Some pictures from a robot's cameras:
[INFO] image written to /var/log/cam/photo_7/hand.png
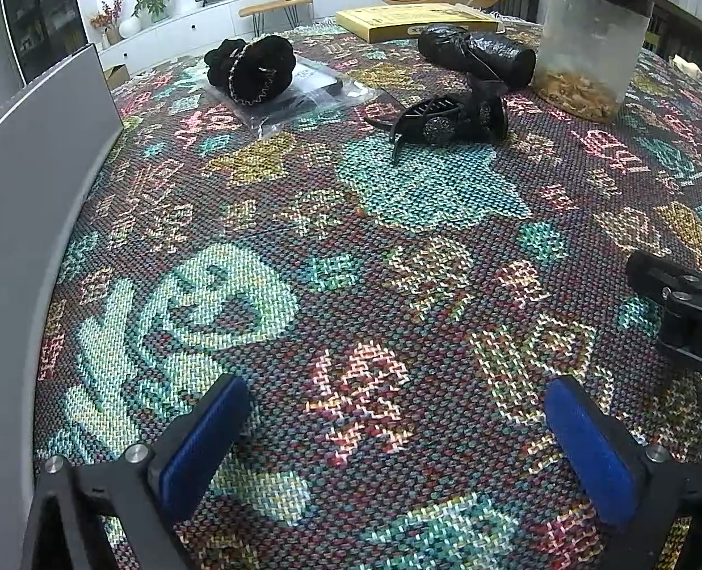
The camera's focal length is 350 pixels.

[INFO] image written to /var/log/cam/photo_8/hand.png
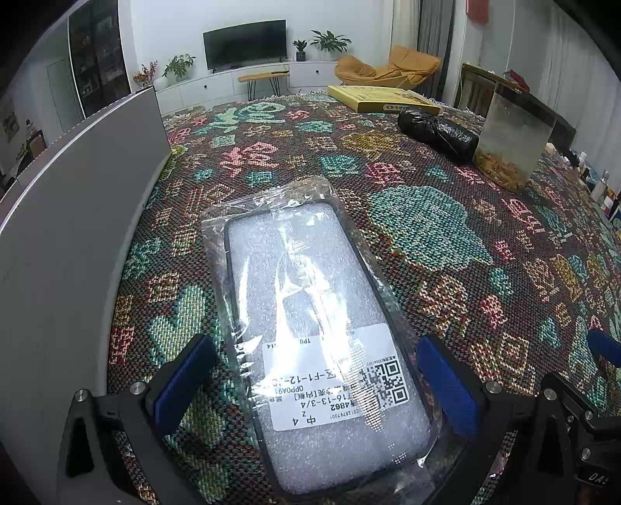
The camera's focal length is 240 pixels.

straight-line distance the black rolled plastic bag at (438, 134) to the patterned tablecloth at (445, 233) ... 15.0 cm
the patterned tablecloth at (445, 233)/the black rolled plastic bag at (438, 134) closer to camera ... The patterned tablecloth
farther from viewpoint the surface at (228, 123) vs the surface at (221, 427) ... The surface at (228, 123)
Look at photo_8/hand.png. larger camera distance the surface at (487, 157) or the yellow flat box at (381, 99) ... The yellow flat box at (381, 99)
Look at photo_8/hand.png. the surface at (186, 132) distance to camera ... 28.2 cm
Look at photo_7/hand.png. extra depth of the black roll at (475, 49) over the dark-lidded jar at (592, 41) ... 6.3 cm
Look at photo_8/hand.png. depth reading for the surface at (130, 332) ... 10.8 cm
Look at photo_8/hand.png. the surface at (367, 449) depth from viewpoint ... 7.9 cm
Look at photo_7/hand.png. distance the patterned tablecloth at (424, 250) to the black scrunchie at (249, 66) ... 17.3 cm
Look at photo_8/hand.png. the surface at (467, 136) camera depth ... 19.8 cm
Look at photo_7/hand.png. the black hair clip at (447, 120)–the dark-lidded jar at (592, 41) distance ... 14.1 cm
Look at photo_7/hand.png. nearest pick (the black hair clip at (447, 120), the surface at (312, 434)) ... The surface at (312, 434)
